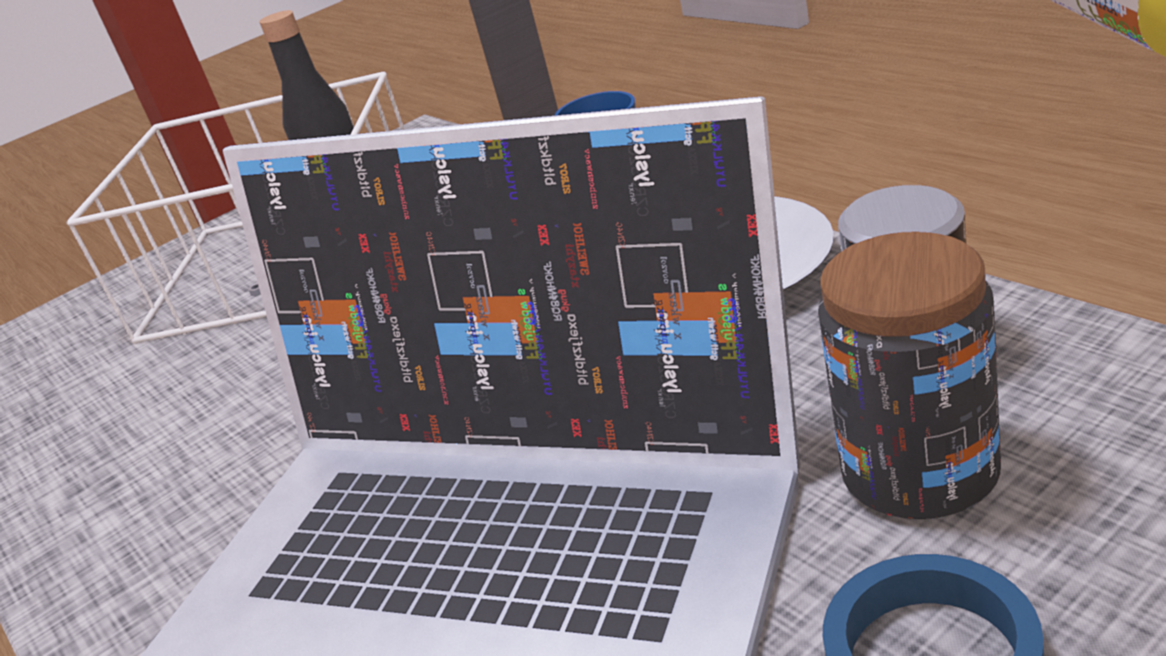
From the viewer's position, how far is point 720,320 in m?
0.62

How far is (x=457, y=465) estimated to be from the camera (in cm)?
72.1

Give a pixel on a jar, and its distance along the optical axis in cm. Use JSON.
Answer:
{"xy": [912, 373], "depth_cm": 54.2}

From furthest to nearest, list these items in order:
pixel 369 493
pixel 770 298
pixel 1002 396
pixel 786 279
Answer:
pixel 786 279, pixel 369 493, pixel 1002 396, pixel 770 298

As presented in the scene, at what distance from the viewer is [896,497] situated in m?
0.59

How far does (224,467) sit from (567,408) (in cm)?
28.6

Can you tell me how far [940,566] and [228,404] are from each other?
576 mm

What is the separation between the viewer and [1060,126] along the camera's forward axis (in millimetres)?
2452

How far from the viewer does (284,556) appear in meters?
0.68

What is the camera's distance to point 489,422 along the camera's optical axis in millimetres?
710

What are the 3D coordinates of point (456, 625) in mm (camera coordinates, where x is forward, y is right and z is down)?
(601, -69, 163)

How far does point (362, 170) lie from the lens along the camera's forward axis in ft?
2.21

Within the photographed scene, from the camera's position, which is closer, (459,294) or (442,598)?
(442,598)

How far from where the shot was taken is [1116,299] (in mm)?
1885

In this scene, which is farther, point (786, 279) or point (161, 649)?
point (786, 279)

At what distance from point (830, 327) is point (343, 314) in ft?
1.07

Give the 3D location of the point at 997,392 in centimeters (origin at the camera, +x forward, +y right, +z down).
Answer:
(57.9, 21.9, 3.4)

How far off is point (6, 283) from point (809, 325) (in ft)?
9.81
